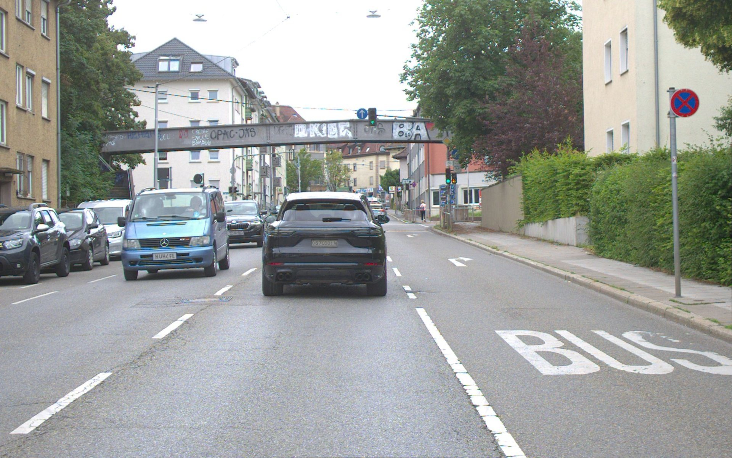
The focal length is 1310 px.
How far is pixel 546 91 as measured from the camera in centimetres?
5158

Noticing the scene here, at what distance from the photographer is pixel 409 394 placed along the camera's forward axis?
34.1ft

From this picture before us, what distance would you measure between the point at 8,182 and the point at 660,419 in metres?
33.0

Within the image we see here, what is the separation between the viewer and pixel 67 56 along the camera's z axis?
47.5 metres

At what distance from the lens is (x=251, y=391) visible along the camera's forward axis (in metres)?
10.5

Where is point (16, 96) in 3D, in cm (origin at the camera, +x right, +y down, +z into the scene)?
(-1071, -392, 4039)

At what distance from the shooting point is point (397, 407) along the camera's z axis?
31.9 ft

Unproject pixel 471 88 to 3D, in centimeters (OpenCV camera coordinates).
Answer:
(467, -582, 5651)

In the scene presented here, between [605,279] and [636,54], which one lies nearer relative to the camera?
[605,279]

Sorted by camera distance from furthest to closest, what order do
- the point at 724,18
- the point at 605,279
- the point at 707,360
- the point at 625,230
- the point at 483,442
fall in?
the point at 625,230
the point at 724,18
the point at 605,279
the point at 707,360
the point at 483,442

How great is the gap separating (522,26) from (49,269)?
1305 inches

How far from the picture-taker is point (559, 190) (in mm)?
42123

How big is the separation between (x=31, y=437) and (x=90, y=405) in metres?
1.41

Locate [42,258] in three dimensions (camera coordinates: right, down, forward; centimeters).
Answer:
(-654, 68, 2657)

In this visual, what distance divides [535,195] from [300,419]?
1529 inches

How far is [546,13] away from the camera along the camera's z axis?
184 ft

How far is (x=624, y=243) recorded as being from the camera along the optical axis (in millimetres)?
29474

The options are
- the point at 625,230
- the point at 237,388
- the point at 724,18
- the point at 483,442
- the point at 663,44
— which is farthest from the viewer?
the point at 663,44

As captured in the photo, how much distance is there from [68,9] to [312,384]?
39.1 metres

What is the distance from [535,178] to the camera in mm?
47457

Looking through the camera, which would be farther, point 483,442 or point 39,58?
point 39,58

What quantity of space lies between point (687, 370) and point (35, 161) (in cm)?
3381

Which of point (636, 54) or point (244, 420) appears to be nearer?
point (244, 420)
